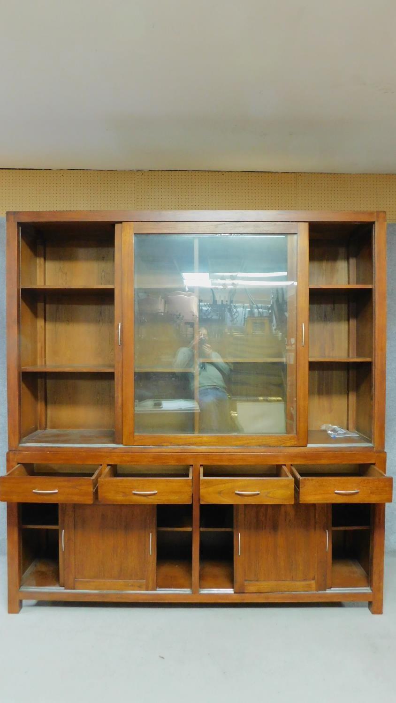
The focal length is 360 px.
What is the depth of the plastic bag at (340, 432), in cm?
232.8
